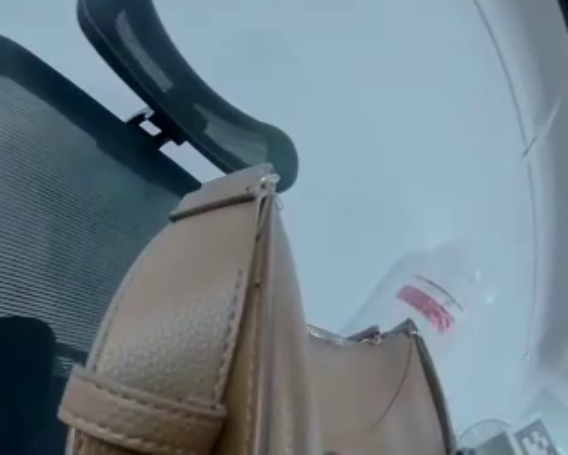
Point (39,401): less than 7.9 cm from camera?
No.
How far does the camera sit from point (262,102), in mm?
633 mm.
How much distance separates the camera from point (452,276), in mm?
833 mm.
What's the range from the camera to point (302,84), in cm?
67.0 cm.
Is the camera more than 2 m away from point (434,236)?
No.
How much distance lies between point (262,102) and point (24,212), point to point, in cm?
53.9 cm.
